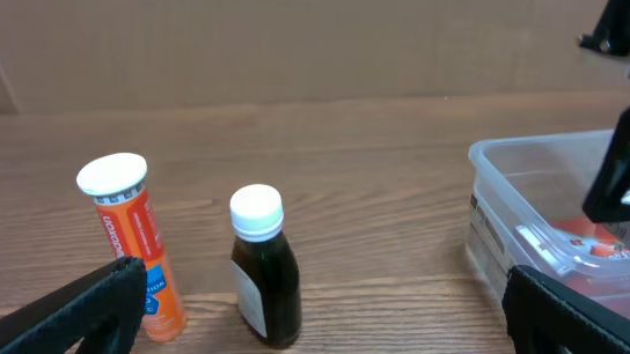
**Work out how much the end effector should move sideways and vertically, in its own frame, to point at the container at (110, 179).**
left by 111 mm; down by 29 mm

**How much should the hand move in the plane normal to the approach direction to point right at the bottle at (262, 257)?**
left by 36 mm; down by 82 mm

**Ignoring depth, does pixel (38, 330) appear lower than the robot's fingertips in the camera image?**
yes

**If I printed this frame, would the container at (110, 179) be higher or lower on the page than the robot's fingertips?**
higher

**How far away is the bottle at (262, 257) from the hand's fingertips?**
132 mm

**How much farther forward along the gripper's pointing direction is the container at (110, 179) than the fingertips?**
96 mm

